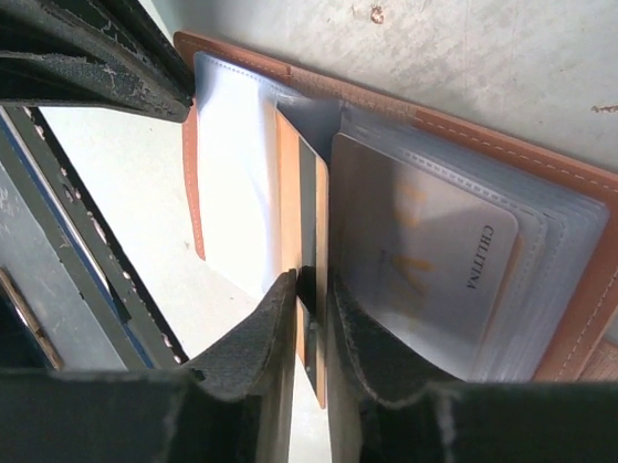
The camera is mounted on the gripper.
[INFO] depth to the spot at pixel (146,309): 13 inches
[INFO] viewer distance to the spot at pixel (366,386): 3 inches
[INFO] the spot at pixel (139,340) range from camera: 14 inches
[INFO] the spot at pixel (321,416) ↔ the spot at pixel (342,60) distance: 7 inches
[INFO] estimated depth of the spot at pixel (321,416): 9 inches
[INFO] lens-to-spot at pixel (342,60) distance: 5 inches
